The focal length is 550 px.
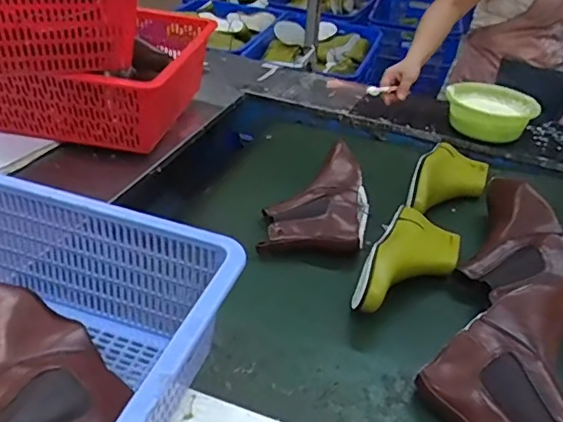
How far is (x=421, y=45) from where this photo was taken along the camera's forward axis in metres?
1.17

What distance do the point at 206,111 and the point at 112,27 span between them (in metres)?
0.36

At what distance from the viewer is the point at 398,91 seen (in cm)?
117.9

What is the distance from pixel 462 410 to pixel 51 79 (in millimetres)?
768

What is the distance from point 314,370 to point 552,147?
2.564 ft

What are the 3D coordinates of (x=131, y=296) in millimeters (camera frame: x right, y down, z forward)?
(-166, 95, 627)

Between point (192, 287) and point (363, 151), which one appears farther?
point (363, 151)

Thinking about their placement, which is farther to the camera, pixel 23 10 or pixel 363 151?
pixel 363 151

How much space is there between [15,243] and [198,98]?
64.9 centimetres

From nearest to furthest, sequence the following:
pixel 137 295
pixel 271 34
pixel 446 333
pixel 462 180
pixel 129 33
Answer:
pixel 137 295, pixel 446 333, pixel 129 33, pixel 462 180, pixel 271 34

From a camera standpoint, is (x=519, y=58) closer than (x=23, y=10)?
No

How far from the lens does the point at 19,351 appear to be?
21.14 inches

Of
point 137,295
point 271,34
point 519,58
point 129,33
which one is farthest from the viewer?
point 271,34

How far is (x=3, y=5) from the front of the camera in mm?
776

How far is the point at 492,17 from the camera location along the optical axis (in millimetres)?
1350

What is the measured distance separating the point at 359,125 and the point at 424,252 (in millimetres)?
454

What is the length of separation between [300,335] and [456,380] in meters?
0.22

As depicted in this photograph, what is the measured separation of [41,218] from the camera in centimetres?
62.5

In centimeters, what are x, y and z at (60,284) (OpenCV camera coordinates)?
(-25.5, 8.5, 65.8)

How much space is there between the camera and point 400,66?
1181 millimetres

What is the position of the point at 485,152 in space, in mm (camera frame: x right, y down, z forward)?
(418, -119, 1107)

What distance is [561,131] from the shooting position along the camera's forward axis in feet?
3.95

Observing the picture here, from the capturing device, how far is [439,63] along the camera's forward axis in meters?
2.45
